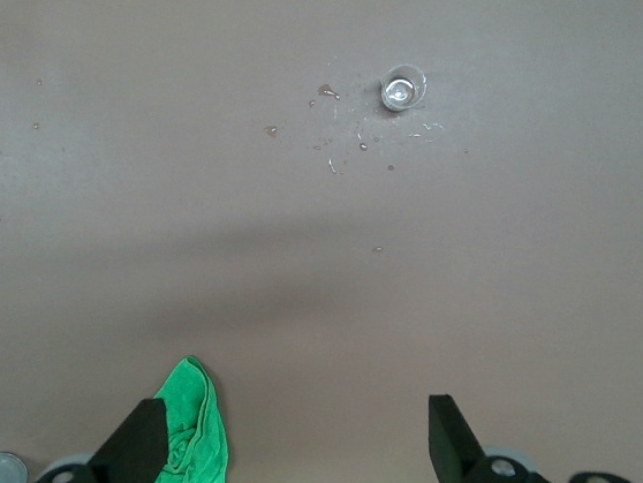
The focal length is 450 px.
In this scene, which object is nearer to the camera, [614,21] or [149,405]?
[149,405]

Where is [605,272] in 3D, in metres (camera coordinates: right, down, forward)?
(0.386, 0.042, 0.596)

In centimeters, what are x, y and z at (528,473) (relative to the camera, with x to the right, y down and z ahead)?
(4.7, 5.3, 10.1)

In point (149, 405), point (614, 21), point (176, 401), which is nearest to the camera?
point (149, 405)

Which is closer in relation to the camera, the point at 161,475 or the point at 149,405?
the point at 149,405

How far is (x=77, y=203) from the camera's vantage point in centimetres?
61.9

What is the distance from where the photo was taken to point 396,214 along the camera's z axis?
598 mm

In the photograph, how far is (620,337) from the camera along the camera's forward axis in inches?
24.09

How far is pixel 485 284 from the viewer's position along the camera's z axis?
60.8 cm

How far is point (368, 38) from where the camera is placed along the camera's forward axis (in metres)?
0.560

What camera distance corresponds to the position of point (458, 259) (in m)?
0.604

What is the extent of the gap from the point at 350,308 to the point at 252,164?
0.239 meters

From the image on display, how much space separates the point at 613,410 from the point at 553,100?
45.0 cm

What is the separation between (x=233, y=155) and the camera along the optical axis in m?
0.596

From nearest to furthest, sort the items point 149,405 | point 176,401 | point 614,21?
point 149,405, point 614,21, point 176,401

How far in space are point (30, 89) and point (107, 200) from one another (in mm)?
174

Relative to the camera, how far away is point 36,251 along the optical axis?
24.97 inches

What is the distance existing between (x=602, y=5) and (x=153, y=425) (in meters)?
0.658

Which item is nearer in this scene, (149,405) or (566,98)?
(149,405)

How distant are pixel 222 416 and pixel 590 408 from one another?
53.8 centimetres

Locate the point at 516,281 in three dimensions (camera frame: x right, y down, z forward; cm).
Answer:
(26.8, 5.5, 60.5)

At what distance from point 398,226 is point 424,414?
282 millimetres

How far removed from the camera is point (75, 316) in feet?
2.129
